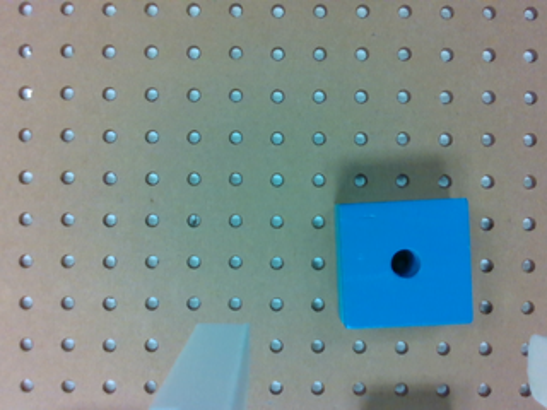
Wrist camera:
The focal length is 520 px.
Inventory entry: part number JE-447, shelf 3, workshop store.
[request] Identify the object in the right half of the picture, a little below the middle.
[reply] It is a blue block with a round hole in its face.
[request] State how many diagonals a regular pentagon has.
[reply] A regular pentagon has five diagonals.
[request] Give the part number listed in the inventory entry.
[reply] JE-447
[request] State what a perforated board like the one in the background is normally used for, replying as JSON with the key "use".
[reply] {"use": "hanging or mounting tools and other items with hooks or pegs"}
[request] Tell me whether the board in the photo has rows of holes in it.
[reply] Yes, the board is covered in evenly spaced rows of holes.
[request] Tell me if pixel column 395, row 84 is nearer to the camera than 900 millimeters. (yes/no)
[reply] Yes
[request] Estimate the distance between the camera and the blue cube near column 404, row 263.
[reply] Approx. 388 millimeters
